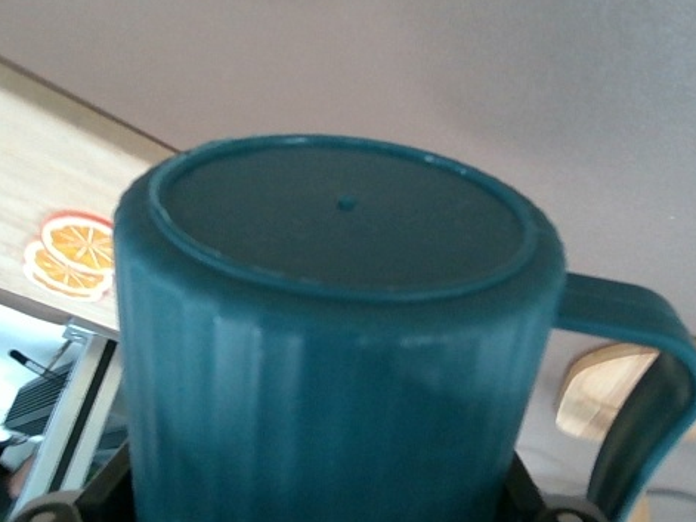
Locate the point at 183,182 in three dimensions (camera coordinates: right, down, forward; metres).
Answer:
(-0.027, -0.013, 0.096)

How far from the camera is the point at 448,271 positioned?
83 millimetres

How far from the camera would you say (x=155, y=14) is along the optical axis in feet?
0.76

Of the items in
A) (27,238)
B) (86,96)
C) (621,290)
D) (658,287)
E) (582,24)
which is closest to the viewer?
(621,290)

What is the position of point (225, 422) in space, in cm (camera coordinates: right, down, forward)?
(-1.7, 2.3, 8.2)

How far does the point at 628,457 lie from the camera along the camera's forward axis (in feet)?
0.41

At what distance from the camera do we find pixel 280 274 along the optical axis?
0.08 metres

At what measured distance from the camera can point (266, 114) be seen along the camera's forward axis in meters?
0.27

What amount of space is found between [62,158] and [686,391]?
0.29m

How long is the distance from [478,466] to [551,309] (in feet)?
0.09

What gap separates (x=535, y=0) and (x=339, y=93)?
9.0cm

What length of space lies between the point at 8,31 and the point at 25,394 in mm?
639

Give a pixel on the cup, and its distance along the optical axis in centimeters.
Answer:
(339, 361), 7.4 centimeters

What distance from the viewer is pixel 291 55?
0.24 m

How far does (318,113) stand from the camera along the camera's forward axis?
0.27 meters

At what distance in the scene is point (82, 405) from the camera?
504 millimetres

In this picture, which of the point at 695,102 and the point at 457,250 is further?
the point at 695,102

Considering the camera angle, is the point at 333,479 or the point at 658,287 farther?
the point at 658,287
